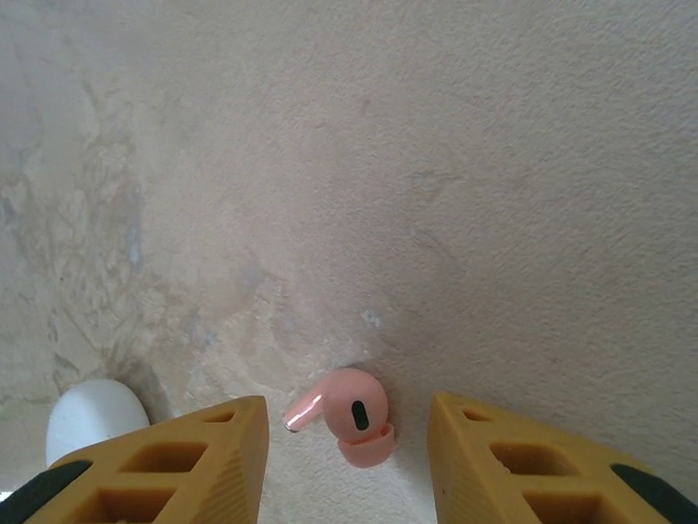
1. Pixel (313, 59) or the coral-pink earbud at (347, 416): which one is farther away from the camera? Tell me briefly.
Pixel (313, 59) is deeper.
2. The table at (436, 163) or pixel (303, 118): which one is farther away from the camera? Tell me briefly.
Pixel (303, 118) is deeper.
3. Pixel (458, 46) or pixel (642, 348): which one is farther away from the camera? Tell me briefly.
Pixel (458, 46) is deeper.
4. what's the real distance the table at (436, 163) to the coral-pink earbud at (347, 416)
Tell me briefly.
Straight line: 6 centimetres.
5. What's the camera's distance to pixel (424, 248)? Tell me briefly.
10 centimetres or so.
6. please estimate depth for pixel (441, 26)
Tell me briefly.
About 10 centimetres.
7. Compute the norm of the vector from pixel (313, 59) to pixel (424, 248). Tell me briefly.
Approximately 6 centimetres.
